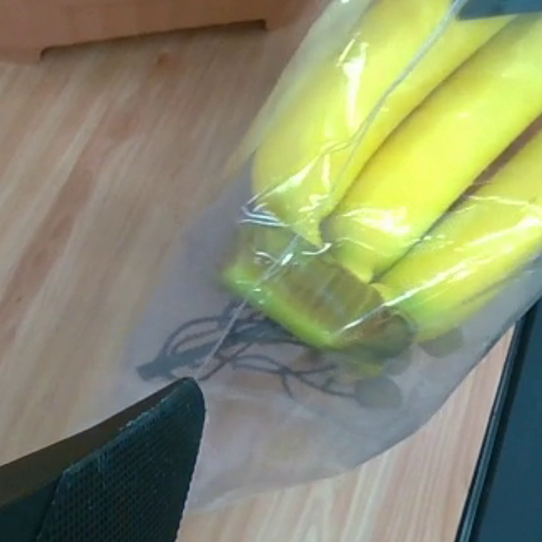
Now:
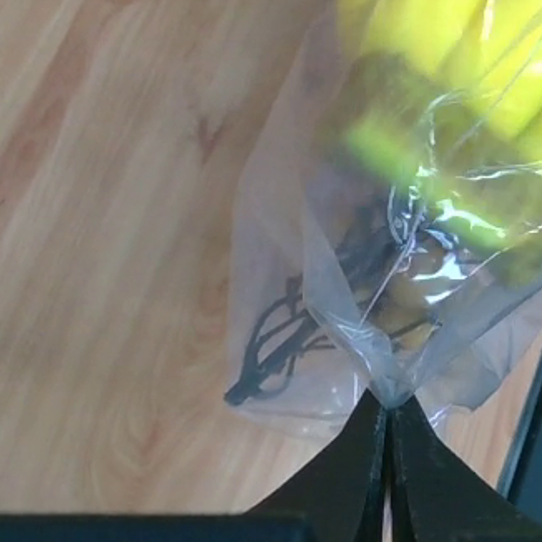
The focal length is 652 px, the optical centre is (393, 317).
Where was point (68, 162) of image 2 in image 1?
[74, 265]
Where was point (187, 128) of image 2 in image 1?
[172, 234]
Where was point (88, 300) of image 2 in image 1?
[88, 378]
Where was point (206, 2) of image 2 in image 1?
[189, 134]
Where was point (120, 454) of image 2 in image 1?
hidden
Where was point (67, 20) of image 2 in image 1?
[76, 155]
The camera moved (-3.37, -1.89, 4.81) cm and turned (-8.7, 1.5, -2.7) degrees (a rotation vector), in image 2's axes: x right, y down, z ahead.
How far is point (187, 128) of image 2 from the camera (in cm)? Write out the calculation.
In image 1: (172, 234)
Lens distortion: small
Without the rotation = (172, 234) rotated by (8.7, -1.5, 2.7) degrees = (152, 118)
Disparity in x = 152 - 187 = -35 px
Pixels from centre = 152 - 393 = -241 px
Depth = (focal length * move right - pixels from centre * move ahead) / disparity = (652 * (-3.37) - (-241) * 4.81) / (-35) = (-2197.24 - (-1159.21)) / (-35) = -1038.03 / (-35) = 29.7 cm
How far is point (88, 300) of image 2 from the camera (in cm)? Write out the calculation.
In image 1: (88, 378)
Lens distortion: small
Without the rotation = (88, 378) rotated by (8.7, -1.5, 2.7) degrees = (67, 264)
Disparity in y = 264 - 300 = -36 px
Pixels from centre = 264 - 317 = -53 px
Depth = (focal length * move down - pixels from centre * move ahead) / disparity = (652 * (-1.89) - (-53) * 4.81) / (-36) = (-1232.28 - (-254.93)) / (-36) = -977.35 / (-36) = 27.1 cm
